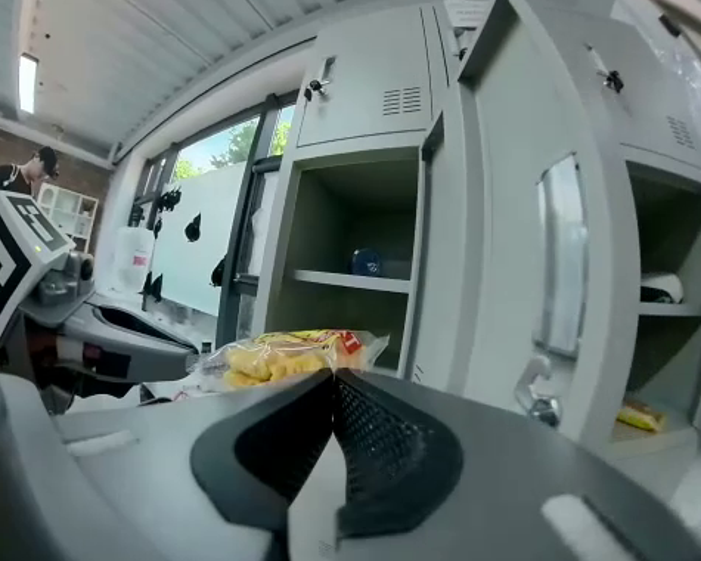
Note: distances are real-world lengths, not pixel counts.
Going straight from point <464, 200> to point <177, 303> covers 230 cm.
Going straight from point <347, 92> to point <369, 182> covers 19 cm.
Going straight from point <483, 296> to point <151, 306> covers 291 cm.
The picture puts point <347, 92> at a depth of 35 cm.
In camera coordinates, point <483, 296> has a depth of 15 cm.
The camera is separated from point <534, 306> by 10 cm.
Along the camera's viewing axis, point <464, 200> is 16 cm out.
